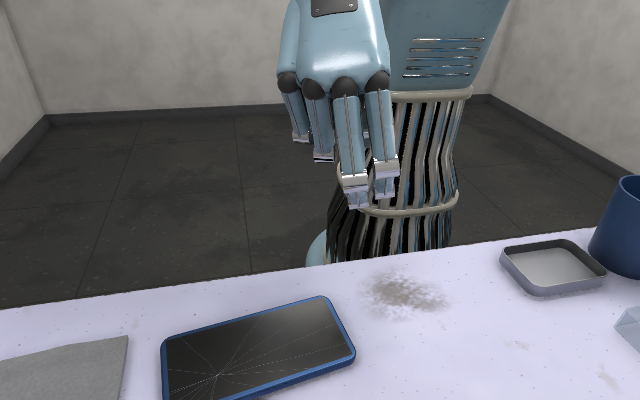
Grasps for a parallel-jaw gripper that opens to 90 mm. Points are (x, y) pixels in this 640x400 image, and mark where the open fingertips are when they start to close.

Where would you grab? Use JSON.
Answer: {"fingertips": [[524, 241], [583, 300]]}

